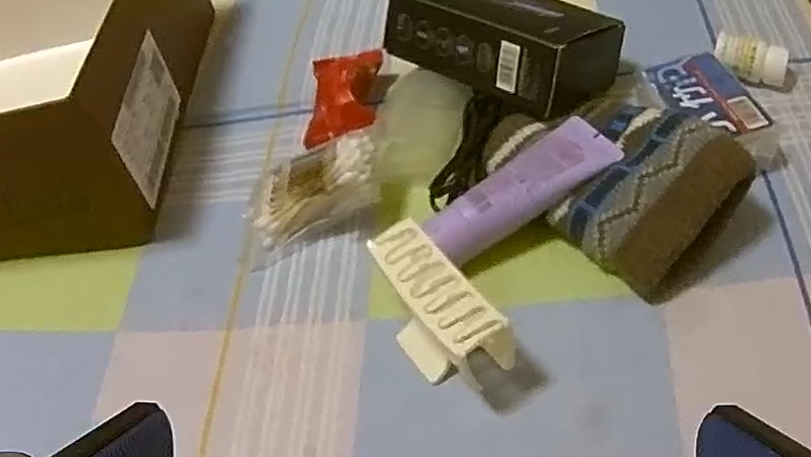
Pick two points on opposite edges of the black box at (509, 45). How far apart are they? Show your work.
Real size ≈ 14.7 cm
Endpoints: (387, 7), (613, 79)
Size in the image = √((613 - 387)² + (79 - 7)²) = 237 px
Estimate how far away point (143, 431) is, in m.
0.11
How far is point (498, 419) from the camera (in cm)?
35.7
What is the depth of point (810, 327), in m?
0.36
